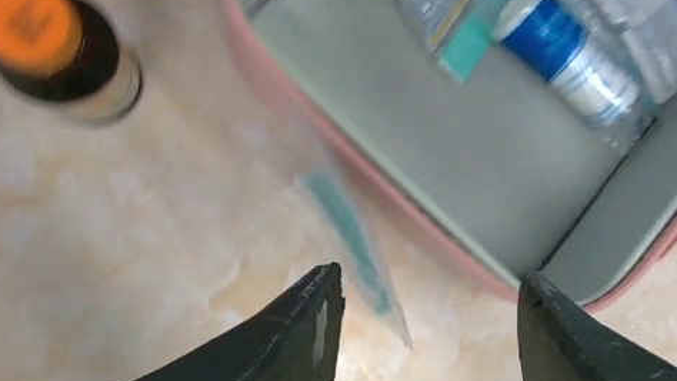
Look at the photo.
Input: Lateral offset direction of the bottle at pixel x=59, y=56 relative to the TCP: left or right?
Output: left
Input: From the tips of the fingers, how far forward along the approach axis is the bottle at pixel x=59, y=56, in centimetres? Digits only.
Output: 9.1
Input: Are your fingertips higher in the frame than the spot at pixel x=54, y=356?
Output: yes
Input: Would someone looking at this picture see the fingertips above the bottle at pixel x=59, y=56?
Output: no
